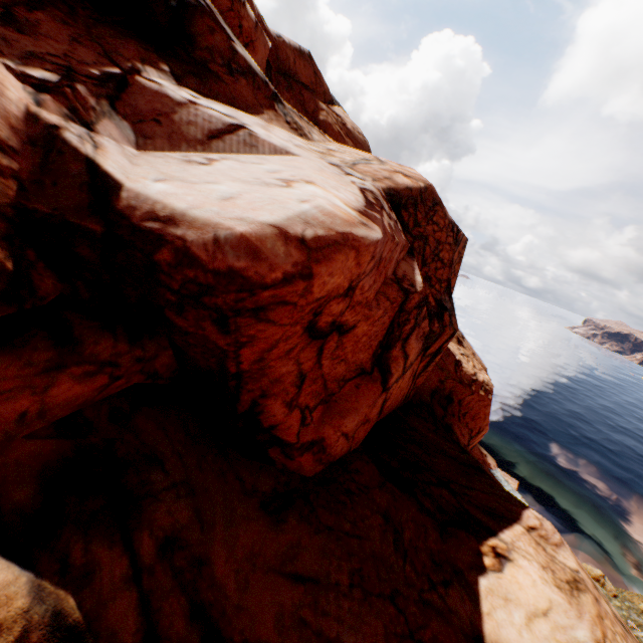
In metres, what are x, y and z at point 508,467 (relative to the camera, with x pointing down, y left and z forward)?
(18.24, -23.39, 40.12)

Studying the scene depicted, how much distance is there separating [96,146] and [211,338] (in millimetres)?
3969

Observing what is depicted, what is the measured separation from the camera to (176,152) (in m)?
7.21

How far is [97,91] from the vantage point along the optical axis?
248 inches

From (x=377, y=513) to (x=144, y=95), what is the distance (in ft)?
35.8

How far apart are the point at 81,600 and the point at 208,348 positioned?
3303 millimetres

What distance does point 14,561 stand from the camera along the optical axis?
3473 mm

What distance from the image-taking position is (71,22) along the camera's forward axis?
7121mm

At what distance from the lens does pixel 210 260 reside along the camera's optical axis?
4.56 m

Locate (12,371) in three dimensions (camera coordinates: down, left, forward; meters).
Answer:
(0.63, 3.91, 4.07)

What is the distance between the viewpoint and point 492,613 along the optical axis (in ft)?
20.5

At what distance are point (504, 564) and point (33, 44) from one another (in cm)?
1418

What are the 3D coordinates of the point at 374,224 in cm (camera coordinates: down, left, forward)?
(-190, -104, 632)

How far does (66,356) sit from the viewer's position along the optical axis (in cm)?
446

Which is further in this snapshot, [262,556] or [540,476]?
[540,476]

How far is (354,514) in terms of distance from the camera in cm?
709

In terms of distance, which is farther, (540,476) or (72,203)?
(540,476)

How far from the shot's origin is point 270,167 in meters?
7.47

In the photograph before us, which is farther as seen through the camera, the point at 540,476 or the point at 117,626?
the point at 540,476

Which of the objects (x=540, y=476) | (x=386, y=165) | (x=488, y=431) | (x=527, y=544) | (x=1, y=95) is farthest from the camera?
(x=488, y=431)

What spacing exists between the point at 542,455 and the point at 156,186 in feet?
186

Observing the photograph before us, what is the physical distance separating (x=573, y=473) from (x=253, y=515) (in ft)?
179

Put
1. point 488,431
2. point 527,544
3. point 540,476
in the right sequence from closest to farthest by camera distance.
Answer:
1. point 527,544
2. point 540,476
3. point 488,431
